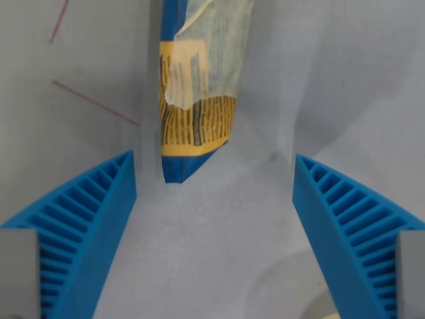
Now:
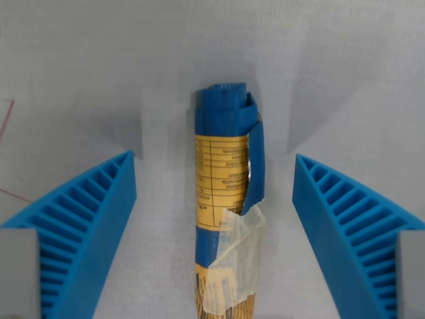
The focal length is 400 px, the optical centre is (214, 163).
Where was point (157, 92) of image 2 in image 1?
out of view
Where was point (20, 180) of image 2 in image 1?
[81, 74]
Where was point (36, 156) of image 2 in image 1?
[100, 45]
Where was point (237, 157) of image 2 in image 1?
moved
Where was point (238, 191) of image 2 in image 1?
moved
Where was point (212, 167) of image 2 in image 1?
moved
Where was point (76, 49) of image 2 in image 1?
out of view
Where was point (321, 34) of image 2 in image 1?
out of view
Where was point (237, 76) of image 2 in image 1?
out of view
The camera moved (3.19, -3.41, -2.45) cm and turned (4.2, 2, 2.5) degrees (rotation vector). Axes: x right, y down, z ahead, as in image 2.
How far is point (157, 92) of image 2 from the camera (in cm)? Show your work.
Same point in image 1: out of view, so can't triangulate
Depth ≈ 20.4 cm
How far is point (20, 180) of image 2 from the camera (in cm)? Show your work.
Same point in image 1: (81, 74)
Lens distortion: small
Without the rotation = (81, 74) rotated by (-4.2, -2, -2.5) degrees = (64, 110)
Disparity in y = 110 - 180 = -70 px
Pixels from centre = 110 - 163 = -53 px
Depth = (focal length × move down - pixels from centre × move ahead) / disparity = (400 × (-3.41) - (-53) × (-2.45)) / (-70) = (-1364 - 129.85) / (-70) = -1493.85 / (-70) = 21.3 cm
